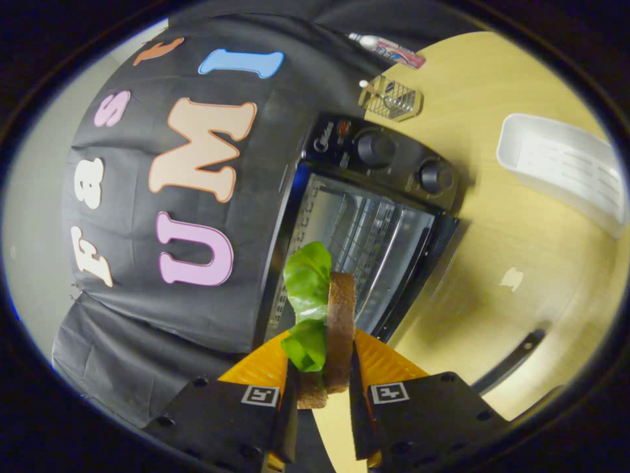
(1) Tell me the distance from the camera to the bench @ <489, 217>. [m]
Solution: The z-distance from the camera to the bench @ <489, 217> is 0.185 m.
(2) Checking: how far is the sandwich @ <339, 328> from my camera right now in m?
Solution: The sandwich @ <339, 328> appears at a camera distance of 0.105 m.
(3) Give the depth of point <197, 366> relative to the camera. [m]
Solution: From the lens, point <197, 366> is about 0.698 m away.
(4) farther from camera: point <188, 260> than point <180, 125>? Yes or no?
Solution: yes
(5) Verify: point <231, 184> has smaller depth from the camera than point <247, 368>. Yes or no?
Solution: no
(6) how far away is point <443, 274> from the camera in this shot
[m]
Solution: From the viewpoint of this photo, point <443, 274> is 0.235 m away.
